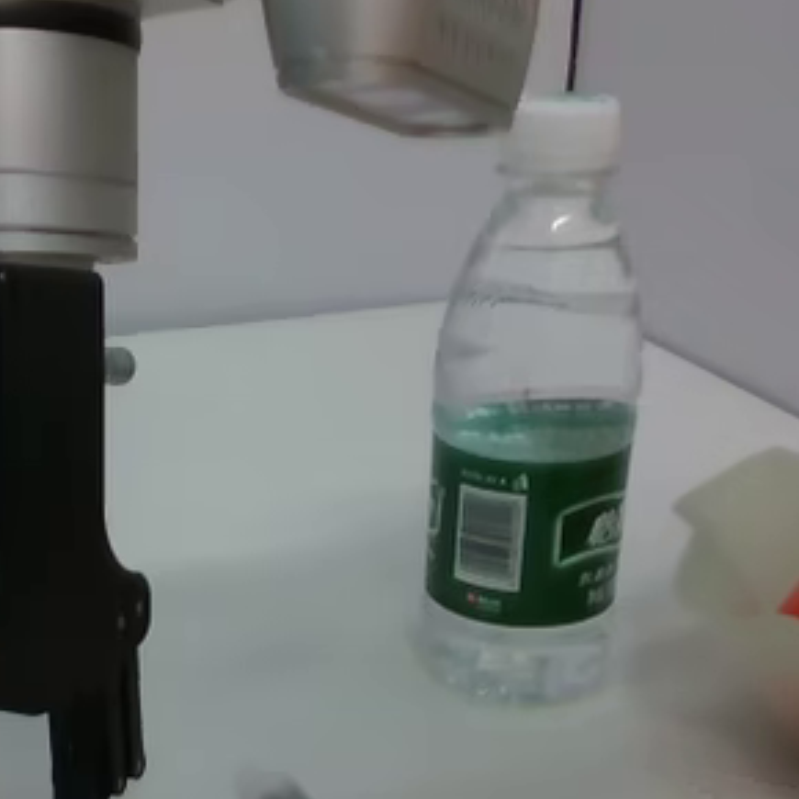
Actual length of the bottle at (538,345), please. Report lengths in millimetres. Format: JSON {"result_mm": 180}
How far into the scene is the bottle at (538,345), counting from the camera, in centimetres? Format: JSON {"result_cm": 48.4}
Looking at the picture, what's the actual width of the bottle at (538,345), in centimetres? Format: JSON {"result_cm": 5.7}
